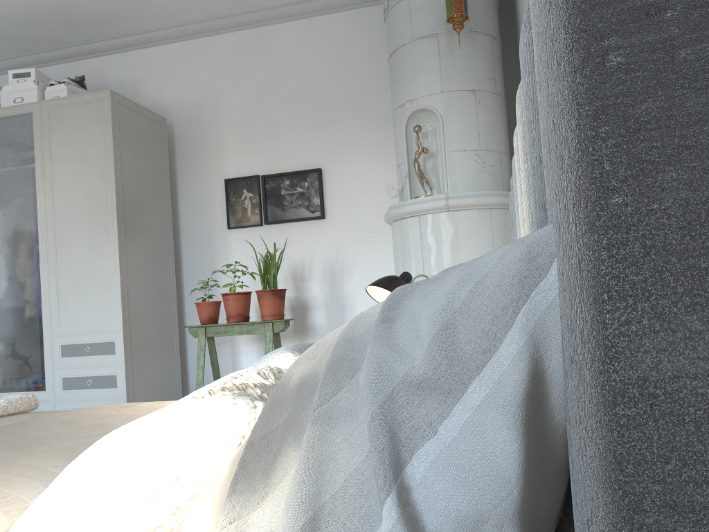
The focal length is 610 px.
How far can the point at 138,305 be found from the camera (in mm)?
3676

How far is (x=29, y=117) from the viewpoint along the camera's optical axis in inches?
250

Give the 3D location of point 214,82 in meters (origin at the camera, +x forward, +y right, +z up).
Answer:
(4.22, -0.96, 1.34)

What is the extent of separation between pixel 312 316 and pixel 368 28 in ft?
6.24

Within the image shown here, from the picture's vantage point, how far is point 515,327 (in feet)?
1.18

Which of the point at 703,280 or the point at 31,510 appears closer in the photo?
the point at 703,280

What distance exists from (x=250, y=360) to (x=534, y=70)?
3.81 metres

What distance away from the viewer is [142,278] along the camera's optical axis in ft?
12.3

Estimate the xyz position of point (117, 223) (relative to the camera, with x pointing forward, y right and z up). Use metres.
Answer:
(3.52, -1.36, 0.31)

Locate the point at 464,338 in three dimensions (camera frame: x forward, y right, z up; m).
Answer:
(0.38, 0.07, -0.04)

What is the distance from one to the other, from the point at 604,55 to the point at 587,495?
0.69 ft

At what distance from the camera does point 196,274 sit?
421 cm

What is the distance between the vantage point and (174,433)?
0.68 meters

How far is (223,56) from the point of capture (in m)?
4.21

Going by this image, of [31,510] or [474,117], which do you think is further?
[474,117]

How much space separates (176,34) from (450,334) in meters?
4.40

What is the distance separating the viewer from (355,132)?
3.98 meters

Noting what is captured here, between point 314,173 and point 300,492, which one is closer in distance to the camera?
point 300,492

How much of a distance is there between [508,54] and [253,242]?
6.61 feet

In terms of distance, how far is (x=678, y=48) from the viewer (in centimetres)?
27

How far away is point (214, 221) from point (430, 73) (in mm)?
1826

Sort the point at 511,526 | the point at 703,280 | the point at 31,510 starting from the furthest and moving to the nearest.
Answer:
the point at 31,510
the point at 511,526
the point at 703,280

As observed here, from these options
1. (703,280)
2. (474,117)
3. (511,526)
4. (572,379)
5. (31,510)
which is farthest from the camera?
(474,117)
